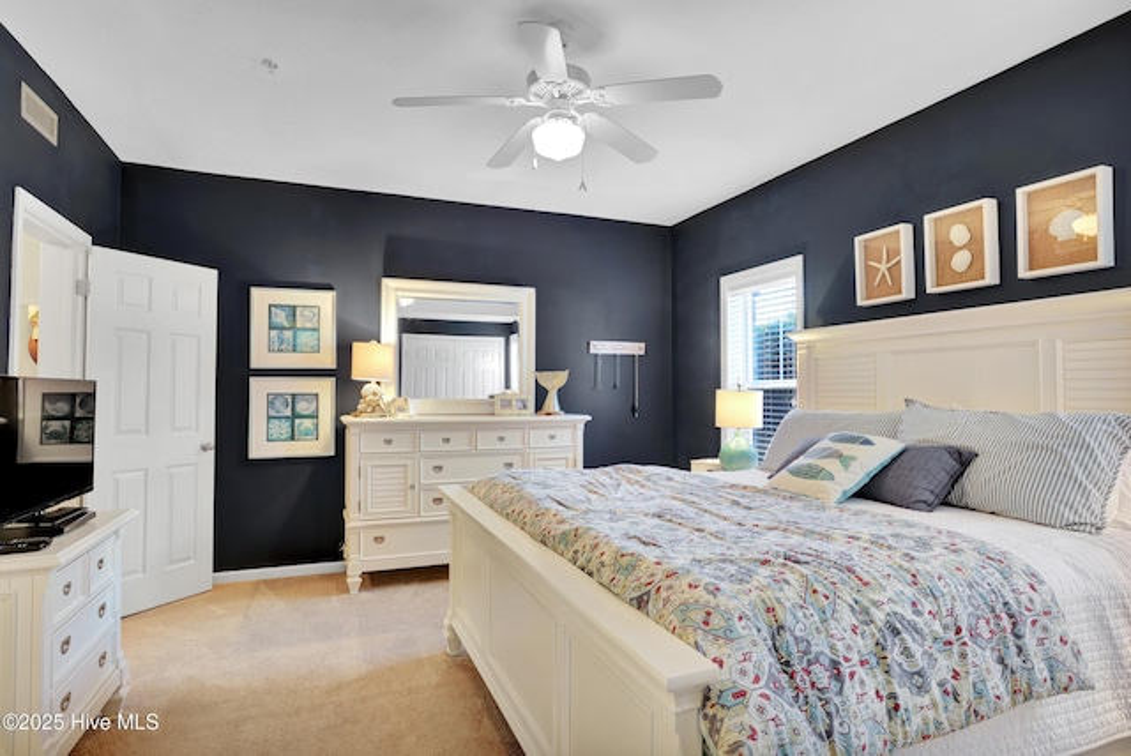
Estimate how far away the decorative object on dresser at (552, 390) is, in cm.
466.8
